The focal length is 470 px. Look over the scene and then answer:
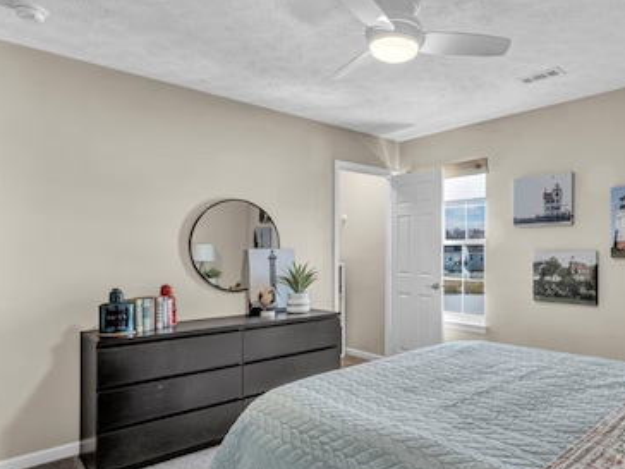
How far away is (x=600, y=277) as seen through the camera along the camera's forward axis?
3309 millimetres

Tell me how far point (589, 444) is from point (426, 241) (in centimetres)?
342

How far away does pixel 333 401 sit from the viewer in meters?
1.83

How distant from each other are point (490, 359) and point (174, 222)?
258cm

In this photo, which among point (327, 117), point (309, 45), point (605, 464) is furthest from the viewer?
point (327, 117)

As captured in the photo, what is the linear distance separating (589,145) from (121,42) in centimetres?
335

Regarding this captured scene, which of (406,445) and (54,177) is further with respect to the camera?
(54,177)

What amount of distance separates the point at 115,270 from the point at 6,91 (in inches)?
49.4

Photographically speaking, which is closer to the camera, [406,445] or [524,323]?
[406,445]

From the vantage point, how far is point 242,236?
4.16m

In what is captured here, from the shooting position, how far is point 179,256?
3884mm

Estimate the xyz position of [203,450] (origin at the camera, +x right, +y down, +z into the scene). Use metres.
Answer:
(-0.69, 1.46, 3.32)

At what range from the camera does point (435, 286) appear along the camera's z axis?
454cm

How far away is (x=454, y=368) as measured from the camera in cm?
225

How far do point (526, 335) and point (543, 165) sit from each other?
4.86ft

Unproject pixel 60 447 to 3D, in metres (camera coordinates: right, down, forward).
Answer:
(-1.58, 1.39, 3.39)

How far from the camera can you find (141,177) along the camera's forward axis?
3.75m

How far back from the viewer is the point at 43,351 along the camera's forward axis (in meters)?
3.38

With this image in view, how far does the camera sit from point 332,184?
186 inches

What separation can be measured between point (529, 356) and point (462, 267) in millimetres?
2190

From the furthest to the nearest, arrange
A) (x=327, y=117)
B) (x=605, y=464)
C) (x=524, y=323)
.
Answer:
1. (x=327, y=117)
2. (x=524, y=323)
3. (x=605, y=464)

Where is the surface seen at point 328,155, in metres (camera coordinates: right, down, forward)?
(0.20, -0.77, 4.74)

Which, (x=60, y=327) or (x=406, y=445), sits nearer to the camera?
(x=406, y=445)
